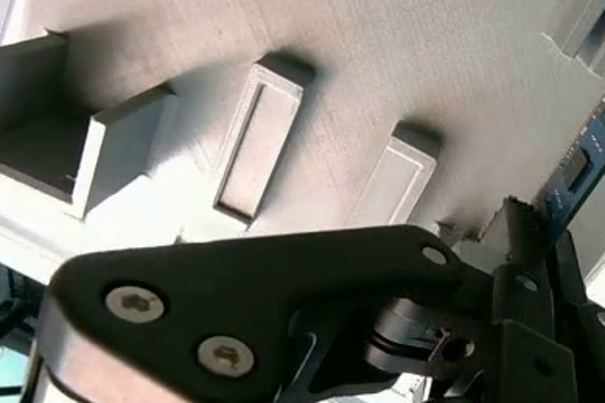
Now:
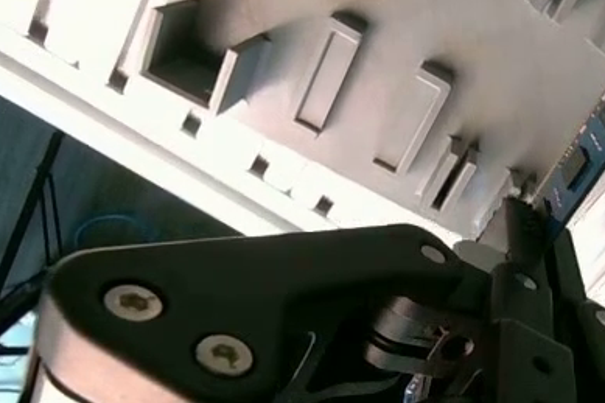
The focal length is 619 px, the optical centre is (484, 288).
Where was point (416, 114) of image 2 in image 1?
[388, 197]
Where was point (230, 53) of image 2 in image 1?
[95, 122]
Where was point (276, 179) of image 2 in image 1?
hidden
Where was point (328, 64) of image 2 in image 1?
[259, 129]
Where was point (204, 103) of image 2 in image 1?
[65, 195]
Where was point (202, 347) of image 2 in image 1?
on the gripper
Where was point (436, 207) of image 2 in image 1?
hidden
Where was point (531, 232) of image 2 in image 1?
on the gripper
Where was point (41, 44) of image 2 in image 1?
out of view
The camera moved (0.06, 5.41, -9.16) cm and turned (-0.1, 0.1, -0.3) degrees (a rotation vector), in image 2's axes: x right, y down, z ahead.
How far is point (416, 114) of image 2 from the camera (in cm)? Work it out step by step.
In image 1: (388, 197)
Lens distortion: small
Without the rotation = (388, 197) rotated by (0.1, -0.1, 0.3) degrees = (387, 195)
Disparity in y = 195 - 114 = 81 px
Pixels from centre = 195 - 288 = -93 px
Depth = (focal length · move down - pixels from centre · move ahead) / disparity = (619 · 5.41 - (-93) · (-9.16)) / 81 = (3348.79 - 851.88) / 81 = 2496.91 / 81 = 30.8 cm
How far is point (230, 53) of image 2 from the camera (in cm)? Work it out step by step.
In image 1: (95, 122)
Lens distortion: too large to triangulate
Depth ≈ 26.0 cm
